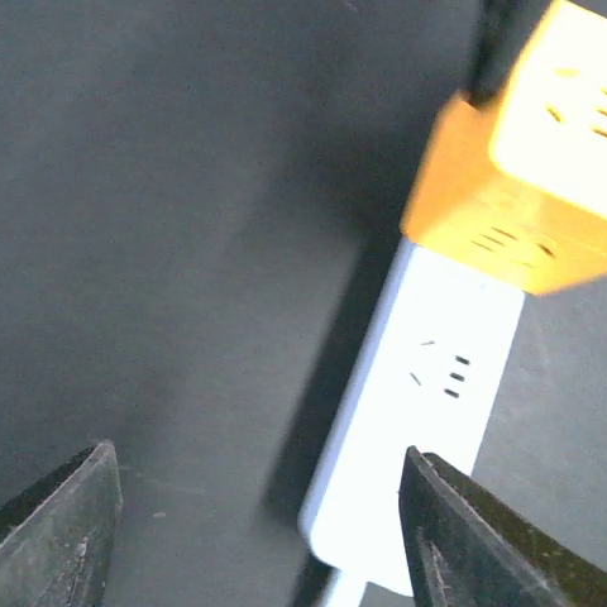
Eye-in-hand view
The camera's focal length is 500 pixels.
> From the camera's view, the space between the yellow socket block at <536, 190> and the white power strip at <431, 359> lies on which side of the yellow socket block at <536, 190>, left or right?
Left
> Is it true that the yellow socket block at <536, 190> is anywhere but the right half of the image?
No
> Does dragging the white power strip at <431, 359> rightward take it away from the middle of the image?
Yes
